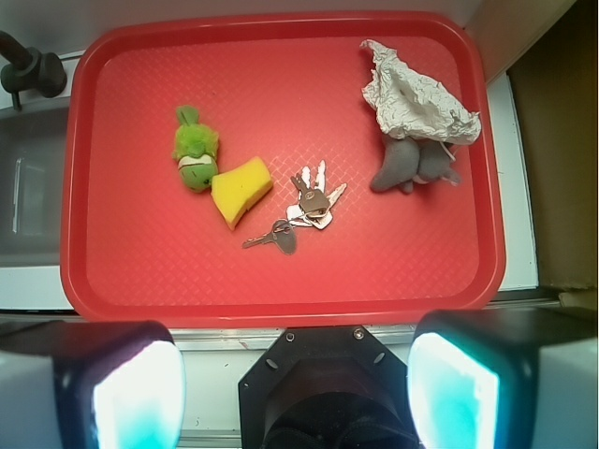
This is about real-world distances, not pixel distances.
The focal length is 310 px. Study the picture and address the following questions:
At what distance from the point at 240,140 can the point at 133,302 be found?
0.19m

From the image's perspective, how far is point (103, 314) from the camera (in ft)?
0.92

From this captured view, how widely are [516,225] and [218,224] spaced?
0.995 feet

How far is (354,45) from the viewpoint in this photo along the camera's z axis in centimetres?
31.6

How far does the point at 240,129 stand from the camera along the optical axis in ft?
1.01

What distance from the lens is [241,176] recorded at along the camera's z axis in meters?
0.28

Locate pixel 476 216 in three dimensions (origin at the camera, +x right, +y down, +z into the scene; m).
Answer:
(0.189, -0.012, 0.296)

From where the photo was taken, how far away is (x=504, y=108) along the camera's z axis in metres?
0.32

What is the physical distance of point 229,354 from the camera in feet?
0.97

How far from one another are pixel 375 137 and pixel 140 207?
0.24 meters

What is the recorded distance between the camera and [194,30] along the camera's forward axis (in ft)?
1.01

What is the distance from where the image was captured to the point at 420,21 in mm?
296

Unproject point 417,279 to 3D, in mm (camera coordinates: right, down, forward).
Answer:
(128, 48, 293)

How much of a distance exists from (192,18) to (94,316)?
0.31 m

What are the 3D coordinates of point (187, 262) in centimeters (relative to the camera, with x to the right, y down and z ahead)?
(-9.4, 3.2, 29.8)

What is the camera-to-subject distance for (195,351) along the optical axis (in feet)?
0.97

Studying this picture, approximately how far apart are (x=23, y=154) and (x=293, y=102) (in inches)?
12.12

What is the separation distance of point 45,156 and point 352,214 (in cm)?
33.9
